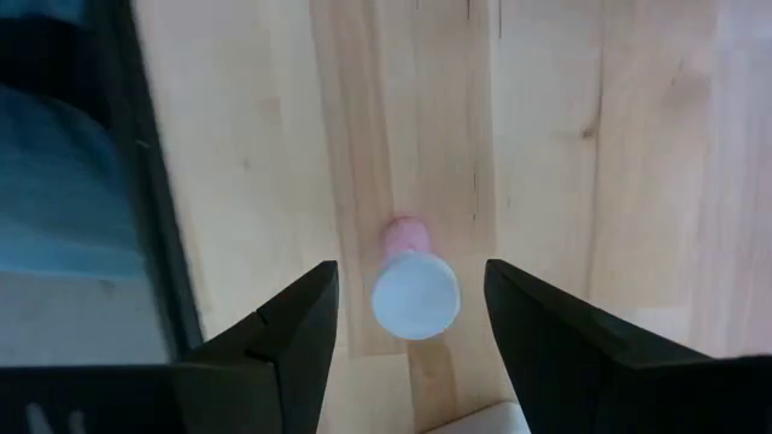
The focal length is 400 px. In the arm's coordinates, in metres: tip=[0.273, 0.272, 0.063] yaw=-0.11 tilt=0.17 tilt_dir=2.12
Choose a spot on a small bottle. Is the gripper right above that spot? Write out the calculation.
Small bottle: pixel (413, 289)
Going straight down, the gripper lands at: (420, 271)
Offset right in the picture ≈ -0.002 m
Offset up in the picture ≈ -0.006 m
Picture right, in the arm's axes = (cos(yaw), sin(yaw)) = (cos(-0.11), sin(-0.11)) = (0.994, -0.110)
Picture up, in the arm's axes = (-sin(yaw), cos(yaw)) = (0.110, 0.994)
Move = offset right × picture right + offset up × picture up = -0.002 × (0.994, -0.110) + (-0.006) × (0.110, 0.994) = (-0.003, -0.006) m
Goal = tip + move = (0.273, 0.272) + (-0.003, -0.006) = (0.270, 0.266) m
Distance to move = √((-0.003)² + (-0.006)²) = 0.007 m
Lined up (within 0.02 m)? 0.007 < 0.02, so yes
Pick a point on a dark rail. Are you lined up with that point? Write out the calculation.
Dark rail: pixel (146, 181)
Going straight down, the gripper lands at: (420, 271)
Offset right in the picture ≈ -0.123 m
Offset up in the picture ≈ 0.017 m
Picture right, in the arm's axes = (cos(yaw), sin(yaw)) = (cos(-0.11), sin(-0.11)) = (0.994, -0.110)
Picture up, in the arm's axes = (-sin(yaw), cos(yaw)) = (0.110, 0.994)
Move = offset right × picture right + offset up × picture up = -0.123 × (0.994, -0.110) + 0.017 × (0.110, 0.994) = (-0.120, 0.030) m
Goal = tip + move = (0.273, 0.272) + (-0.120, 0.030) = (0.153, 0.302) m
Distance to move = √((-0.120)² + 0.030²) = 0.124 m
Lined up (within 0.02 m)? 0.124 ≥ 0.02, so no
